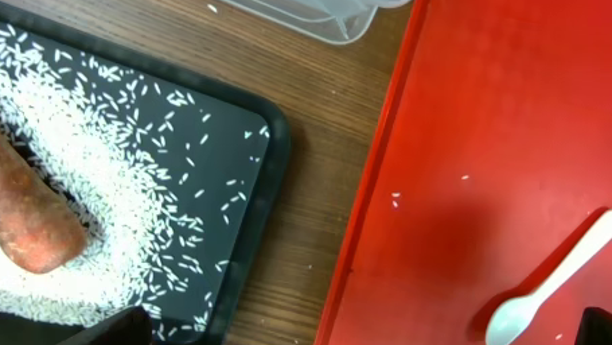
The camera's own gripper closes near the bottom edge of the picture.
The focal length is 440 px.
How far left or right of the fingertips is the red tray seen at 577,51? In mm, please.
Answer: 164 millimeters to the right
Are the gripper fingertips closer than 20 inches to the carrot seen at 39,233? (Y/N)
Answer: Y
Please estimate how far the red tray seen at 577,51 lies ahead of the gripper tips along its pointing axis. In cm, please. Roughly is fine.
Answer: 28 centimeters
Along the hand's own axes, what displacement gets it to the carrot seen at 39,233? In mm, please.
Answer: 175 millimeters to the left, 57 millimeters down, 122 millimeters forward
